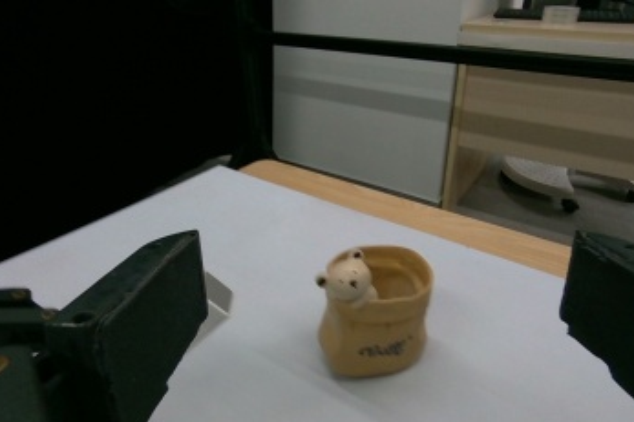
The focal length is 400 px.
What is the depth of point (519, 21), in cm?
134.8
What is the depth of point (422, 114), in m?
1.476
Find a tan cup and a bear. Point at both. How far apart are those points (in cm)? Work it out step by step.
Tan cup: pixel (371, 337), depth ≈ 27.3 cm
Bear: pixel (346, 278), depth ≈ 24.8 cm
Gap in the image plane ≈ 4.8 cm
Depth gap = 27.3 - 24.8 = 2.5 cm
Distance = √(gap in the image plane² + depth gap²) = √(4.8² + 2.5²) = 5.4 cm
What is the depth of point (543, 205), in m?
1.734
